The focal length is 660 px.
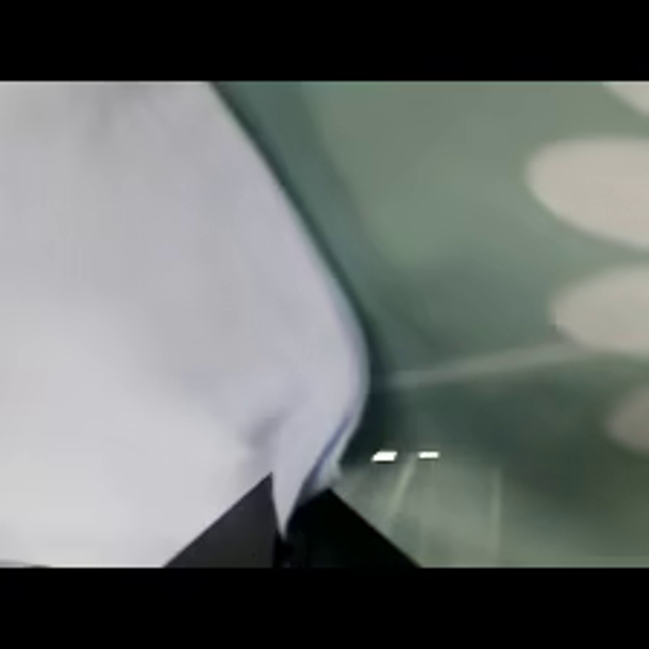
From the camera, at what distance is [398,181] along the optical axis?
12.1 cm

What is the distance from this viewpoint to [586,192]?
4.15 inches

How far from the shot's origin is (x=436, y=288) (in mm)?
130

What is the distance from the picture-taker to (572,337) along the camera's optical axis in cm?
12.1

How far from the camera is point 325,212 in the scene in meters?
0.133

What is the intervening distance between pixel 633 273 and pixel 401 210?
0.133ft

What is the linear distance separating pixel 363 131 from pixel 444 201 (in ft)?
0.063

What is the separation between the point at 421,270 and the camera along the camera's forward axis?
0.130m

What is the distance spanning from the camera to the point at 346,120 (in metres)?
0.119

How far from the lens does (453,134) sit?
11.1 cm

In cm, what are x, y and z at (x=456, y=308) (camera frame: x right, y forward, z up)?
(3.4, 13.1, 1.0)

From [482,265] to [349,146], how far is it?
3.3cm

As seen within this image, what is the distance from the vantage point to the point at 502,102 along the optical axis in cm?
10.4

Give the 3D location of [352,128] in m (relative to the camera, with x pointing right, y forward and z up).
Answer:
(0.013, 0.120, 0.042)

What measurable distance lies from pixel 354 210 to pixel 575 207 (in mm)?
40

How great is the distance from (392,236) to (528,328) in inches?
1.22

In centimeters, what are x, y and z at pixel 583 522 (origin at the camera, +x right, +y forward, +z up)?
(6.6, 14.6, -3.6)

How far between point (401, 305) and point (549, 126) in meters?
0.046
